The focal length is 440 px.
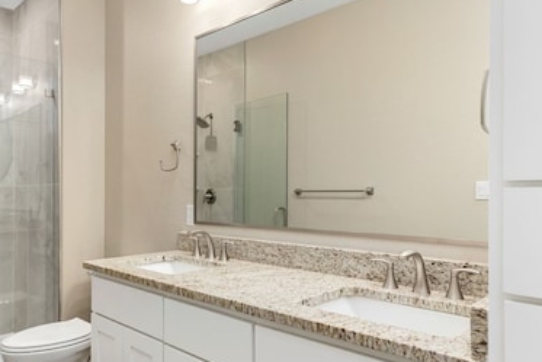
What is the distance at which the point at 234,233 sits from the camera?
2061 millimetres

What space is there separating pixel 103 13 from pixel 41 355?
211 cm

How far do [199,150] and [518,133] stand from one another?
1.63 meters

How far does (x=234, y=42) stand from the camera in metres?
2.07

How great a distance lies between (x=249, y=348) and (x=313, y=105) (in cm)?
99

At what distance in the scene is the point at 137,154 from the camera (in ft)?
8.49

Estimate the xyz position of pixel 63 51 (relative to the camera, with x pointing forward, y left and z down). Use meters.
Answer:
(2.68, 1.27, -0.79)

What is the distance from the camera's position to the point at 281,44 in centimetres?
190

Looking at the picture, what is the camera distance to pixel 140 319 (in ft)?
5.16

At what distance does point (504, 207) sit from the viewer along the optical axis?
80 cm

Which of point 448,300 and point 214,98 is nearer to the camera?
point 448,300

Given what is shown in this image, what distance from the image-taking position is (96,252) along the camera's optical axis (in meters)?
2.80

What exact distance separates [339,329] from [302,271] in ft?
2.42

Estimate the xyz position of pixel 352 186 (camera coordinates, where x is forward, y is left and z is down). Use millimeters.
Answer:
(1649, -299, 25)

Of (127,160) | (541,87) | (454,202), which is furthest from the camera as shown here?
(127,160)

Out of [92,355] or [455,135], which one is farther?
[92,355]

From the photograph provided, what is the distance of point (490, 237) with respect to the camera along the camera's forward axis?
0.82m

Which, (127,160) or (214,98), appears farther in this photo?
(127,160)

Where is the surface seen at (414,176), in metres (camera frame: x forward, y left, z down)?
(1.49, -0.48, -0.01)

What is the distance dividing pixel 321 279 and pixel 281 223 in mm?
389

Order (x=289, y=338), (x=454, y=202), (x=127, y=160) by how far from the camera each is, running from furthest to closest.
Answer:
(x=127, y=160) → (x=454, y=202) → (x=289, y=338)

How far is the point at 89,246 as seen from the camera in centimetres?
276

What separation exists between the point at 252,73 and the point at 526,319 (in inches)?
60.3
